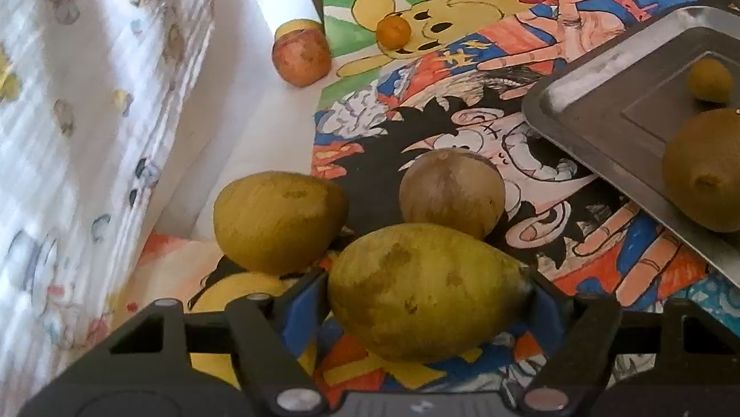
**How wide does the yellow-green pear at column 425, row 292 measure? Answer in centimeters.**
Around 6.4 cm

